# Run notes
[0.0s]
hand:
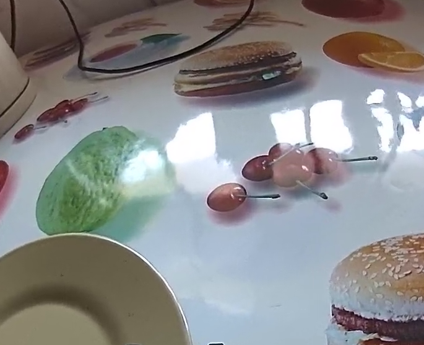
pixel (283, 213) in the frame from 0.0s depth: 17.1 cm
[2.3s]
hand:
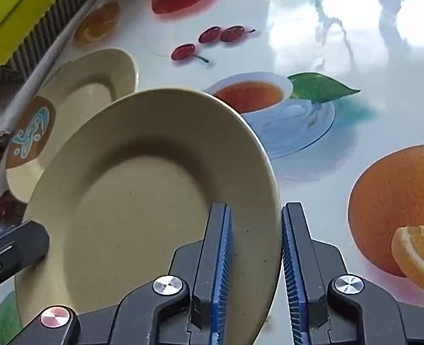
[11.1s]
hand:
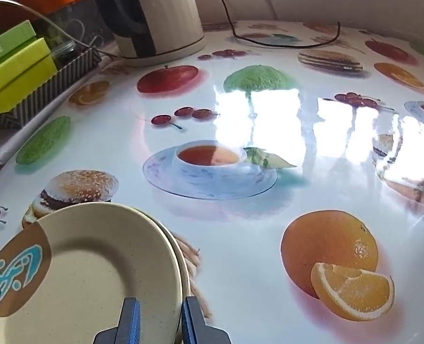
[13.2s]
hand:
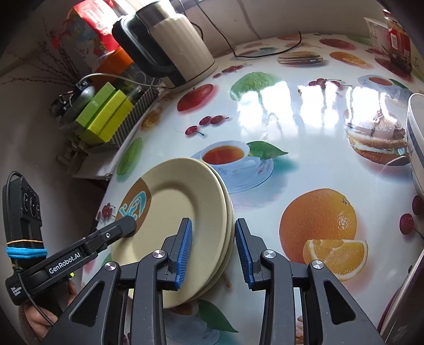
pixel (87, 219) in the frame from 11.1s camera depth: 16.5 cm
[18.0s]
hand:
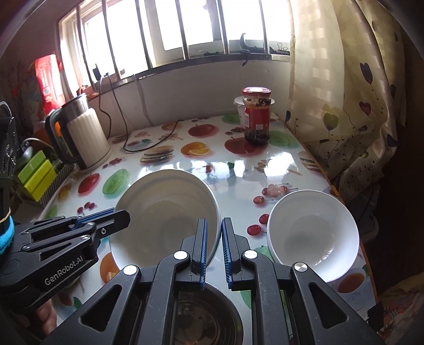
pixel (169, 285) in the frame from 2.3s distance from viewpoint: 8.5 cm
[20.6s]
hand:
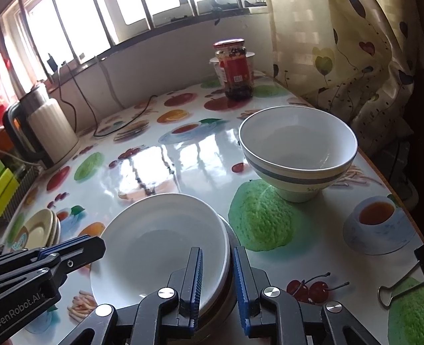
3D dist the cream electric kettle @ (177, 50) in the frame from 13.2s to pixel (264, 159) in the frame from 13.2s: 30.1 cm
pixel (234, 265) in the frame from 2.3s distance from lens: 12.5 cm
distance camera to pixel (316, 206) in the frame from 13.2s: 10.9 cm
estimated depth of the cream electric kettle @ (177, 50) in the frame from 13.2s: 25.8 cm
